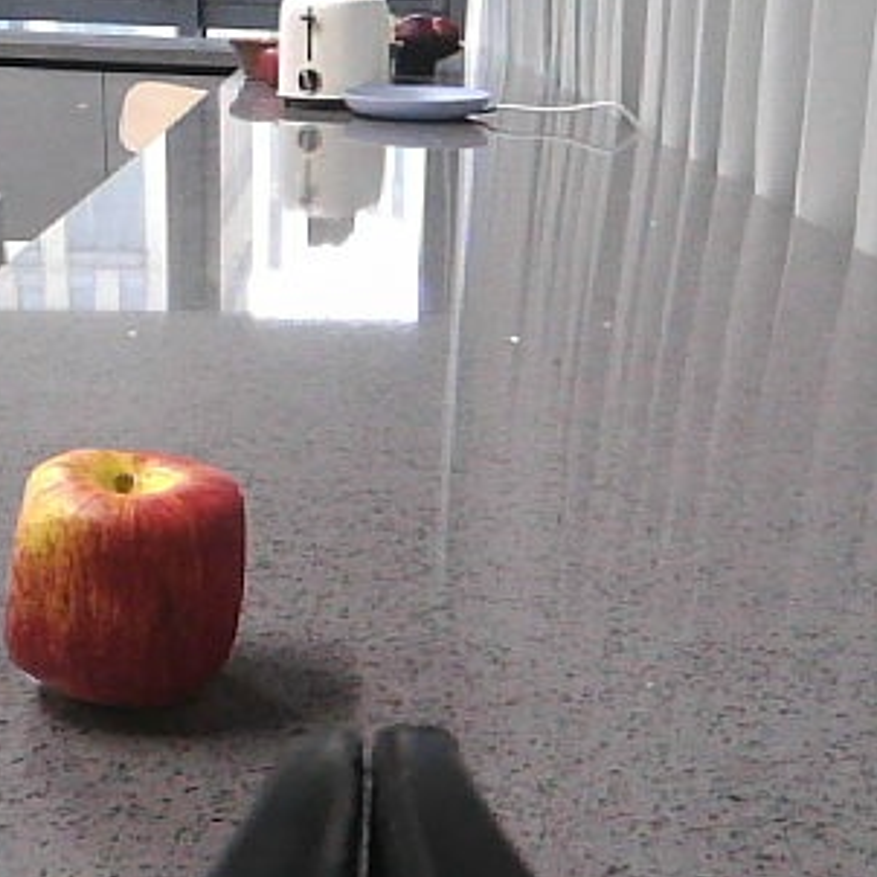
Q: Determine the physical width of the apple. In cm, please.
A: 6
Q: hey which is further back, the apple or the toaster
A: toaster
